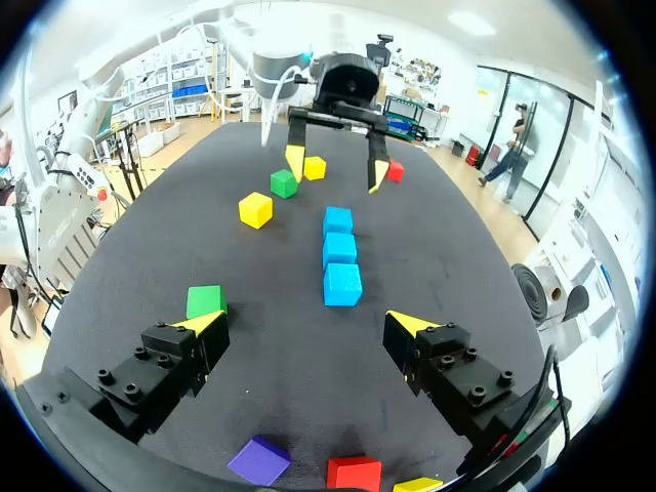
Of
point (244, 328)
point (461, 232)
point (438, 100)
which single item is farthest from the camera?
point (438, 100)

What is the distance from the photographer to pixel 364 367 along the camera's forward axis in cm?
15.9

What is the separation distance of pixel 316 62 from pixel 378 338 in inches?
14.59

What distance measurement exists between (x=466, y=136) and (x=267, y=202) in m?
5.254

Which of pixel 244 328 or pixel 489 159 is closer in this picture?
pixel 244 328

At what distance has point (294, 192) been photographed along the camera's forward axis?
0.328 metres

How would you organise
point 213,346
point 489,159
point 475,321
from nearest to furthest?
point 213,346 → point 475,321 → point 489,159

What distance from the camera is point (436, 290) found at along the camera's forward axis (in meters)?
0.226

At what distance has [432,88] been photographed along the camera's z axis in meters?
3.164

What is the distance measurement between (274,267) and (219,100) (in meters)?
4.437

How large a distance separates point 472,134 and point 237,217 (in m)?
5.180

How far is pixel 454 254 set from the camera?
0.275 meters

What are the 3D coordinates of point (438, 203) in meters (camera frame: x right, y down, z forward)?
(0.249, -0.069, 0.378)

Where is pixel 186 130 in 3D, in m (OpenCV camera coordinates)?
(-2.118, -1.795, 2.837)

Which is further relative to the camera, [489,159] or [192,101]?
[192,101]

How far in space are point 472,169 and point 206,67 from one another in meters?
5.352

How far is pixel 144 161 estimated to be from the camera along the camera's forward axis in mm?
2029

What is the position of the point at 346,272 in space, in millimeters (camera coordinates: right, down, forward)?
(31, 31, 196)

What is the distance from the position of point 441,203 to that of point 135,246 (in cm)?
52.4

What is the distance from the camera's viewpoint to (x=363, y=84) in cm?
20.2

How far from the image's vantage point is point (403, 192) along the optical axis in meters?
0.383

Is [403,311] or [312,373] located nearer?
[312,373]

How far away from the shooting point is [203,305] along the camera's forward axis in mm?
150
